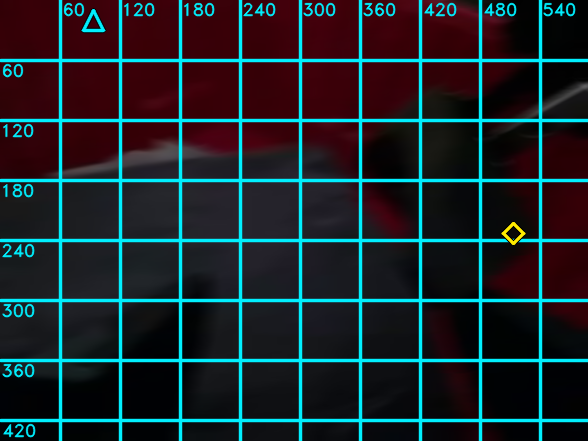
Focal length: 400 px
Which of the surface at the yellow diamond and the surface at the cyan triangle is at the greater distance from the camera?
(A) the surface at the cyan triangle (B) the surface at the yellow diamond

A

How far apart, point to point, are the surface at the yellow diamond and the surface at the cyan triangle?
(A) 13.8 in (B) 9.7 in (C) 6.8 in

A

